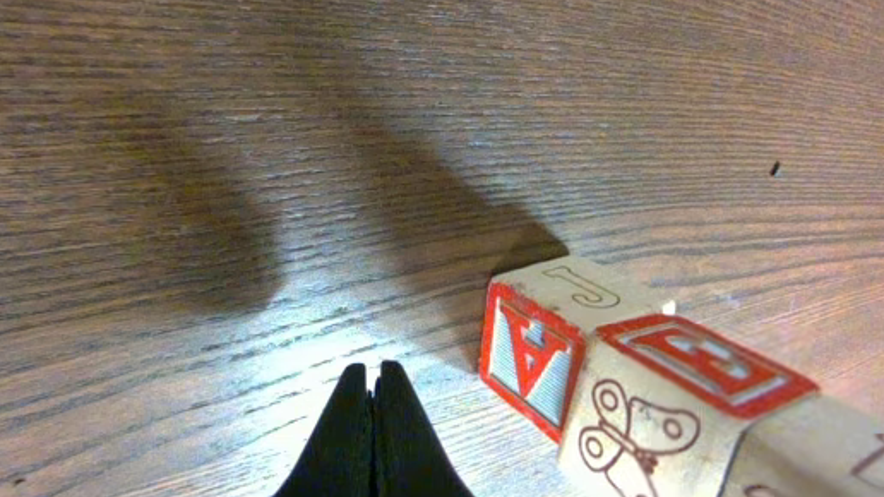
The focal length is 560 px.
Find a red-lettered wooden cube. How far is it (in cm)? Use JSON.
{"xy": [554, 299], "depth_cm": 12.2}
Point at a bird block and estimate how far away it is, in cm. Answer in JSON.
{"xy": [819, 453], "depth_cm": 8.1}
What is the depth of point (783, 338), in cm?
25.2
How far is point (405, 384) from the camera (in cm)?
8.5
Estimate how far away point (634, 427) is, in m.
0.098
